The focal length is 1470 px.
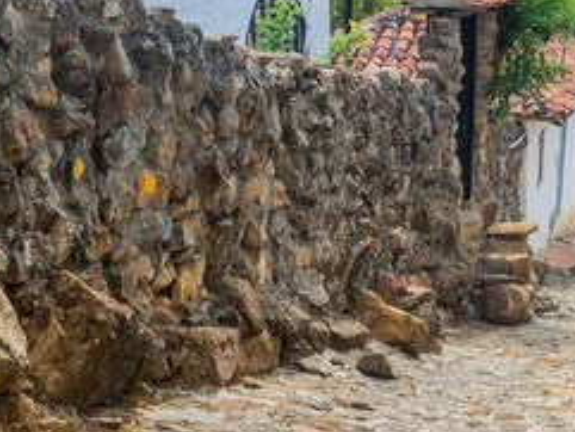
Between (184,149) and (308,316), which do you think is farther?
(308,316)

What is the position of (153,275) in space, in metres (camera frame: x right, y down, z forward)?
(-0.71, 0.32, 7.95)

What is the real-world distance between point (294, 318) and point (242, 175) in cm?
102

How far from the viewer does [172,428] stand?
23.4 ft

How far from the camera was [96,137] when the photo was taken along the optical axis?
7.39m

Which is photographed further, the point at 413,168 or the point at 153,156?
the point at 413,168

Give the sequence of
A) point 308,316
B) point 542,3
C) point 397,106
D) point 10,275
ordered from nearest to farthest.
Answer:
point 10,275
point 308,316
point 397,106
point 542,3

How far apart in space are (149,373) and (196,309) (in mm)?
802

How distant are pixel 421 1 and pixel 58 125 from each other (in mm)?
8135

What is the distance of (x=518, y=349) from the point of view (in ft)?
43.0

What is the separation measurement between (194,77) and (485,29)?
832 cm

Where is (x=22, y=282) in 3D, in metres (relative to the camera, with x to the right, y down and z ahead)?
(-1.15, 0.29, 6.53)

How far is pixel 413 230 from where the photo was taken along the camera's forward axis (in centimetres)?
1349

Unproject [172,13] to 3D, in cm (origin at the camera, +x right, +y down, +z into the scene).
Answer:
(-63, -112, 817)

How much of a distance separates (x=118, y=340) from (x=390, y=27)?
922 cm

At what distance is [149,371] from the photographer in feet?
25.3

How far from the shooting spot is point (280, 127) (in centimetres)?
977

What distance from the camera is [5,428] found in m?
6.06

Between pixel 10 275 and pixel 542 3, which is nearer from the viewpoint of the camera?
pixel 10 275

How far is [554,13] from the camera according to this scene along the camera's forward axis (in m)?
16.1

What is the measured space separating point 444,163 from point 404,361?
13.1 ft

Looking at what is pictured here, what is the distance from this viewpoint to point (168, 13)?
811 cm

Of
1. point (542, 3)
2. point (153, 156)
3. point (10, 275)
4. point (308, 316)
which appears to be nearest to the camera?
point (10, 275)
